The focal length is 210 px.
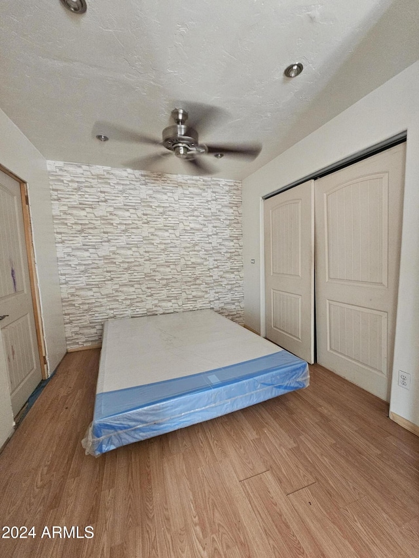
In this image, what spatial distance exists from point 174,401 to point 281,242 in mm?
2263

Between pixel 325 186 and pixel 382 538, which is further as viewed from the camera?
pixel 325 186

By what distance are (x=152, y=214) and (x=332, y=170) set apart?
7.63 feet

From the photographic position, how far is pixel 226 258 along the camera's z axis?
3631 mm

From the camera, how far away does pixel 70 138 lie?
2191mm

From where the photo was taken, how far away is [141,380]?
60.5 inches

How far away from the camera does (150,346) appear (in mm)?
2102

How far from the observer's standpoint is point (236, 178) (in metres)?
3.44

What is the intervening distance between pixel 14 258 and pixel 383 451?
3.22 meters

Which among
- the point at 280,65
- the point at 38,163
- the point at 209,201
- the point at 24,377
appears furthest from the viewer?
the point at 209,201

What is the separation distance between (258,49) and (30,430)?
120 inches

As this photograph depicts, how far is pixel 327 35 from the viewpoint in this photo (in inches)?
47.3

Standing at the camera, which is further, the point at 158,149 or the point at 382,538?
the point at 158,149

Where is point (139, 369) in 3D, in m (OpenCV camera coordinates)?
(-0.56, 0.72, 1.68)

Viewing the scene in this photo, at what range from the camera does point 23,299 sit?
2.02 m

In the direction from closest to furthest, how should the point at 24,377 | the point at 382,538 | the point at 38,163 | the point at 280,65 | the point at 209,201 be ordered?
1. the point at 382,538
2. the point at 280,65
3. the point at 24,377
4. the point at 38,163
5. the point at 209,201

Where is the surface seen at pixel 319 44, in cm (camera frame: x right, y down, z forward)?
(65, -138, 125)

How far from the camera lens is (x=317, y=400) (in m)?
1.86

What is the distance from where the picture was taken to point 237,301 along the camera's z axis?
12.4 feet

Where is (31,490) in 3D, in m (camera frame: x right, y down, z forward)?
(-0.99, 1.17, 1.17)

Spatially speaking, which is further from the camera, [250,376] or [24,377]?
[24,377]

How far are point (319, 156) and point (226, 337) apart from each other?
2071 millimetres

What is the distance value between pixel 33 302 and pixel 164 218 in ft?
6.32
